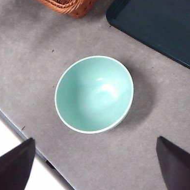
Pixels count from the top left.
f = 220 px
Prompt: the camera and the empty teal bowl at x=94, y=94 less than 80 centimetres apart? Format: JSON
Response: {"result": true}

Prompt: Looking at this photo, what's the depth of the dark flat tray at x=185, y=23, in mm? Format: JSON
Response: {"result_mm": 368}

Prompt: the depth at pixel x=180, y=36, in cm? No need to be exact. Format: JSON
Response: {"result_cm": 36}

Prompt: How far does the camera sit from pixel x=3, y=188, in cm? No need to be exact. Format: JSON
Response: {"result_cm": 9}

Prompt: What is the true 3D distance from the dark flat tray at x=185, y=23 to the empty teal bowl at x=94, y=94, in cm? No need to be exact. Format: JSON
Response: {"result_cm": 19}

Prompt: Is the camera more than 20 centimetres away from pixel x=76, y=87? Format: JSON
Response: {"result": true}

